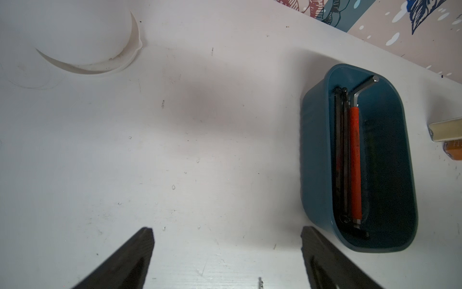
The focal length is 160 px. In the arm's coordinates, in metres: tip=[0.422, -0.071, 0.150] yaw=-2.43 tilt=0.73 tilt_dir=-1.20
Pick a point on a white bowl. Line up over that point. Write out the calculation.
White bowl: pixel (87, 38)
Going straight down, the gripper lands at: (199, 201)
Offset right in the picture ≈ -0.124 m
Offset up in the picture ≈ 0.157 m
Picture right, in the arm's axes = (cos(yaw), sin(yaw)) = (cos(-2.43), sin(-2.43)) = (-0.757, -0.653)
Picture up, in the arm's axes = (-sin(yaw), cos(yaw)) = (0.653, -0.757)
Move = offset right × picture right + offset up × picture up = -0.124 × (-0.757, -0.653) + 0.157 × (0.653, -0.757) = (0.196, -0.038) m
Goal = tip + move = (0.422, -0.071) + (0.196, -0.038) = (0.618, -0.109) m
Length of the move = √(0.196² + (-0.038)²) = 0.200 m
Lined up already (within 0.02 m)? 0.200 ≥ 0.02, so no
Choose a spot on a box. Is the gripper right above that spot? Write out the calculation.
Box: pixel (315, 149)
Going straight down, the gripper lands at: (199, 201)
Offset right in the picture ≈ 0.159 m
Offset up in the picture ≈ 0.068 m
Picture right, in the arm's axes = (cos(yaw), sin(yaw)) = (cos(-2.43), sin(-2.43)) = (-0.757, -0.653)
Picture up, in the arm's axes = (-sin(yaw), cos(yaw)) = (0.653, -0.757)
Move = offset right × picture right + offset up × picture up = 0.159 × (-0.757, -0.653) + 0.068 × (0.653, -0.757) = (-0.076, -0.155) m
Goal = tip + move = (0.422, -0.071) + (-0.076, -0.155) = (0.346, -0.226) m
Length of the move = √((-0.076)² + (-0.155)²) = 0.173 m
Lined up (within 0.02 m)? 0.173 ≥ 0.02, so no
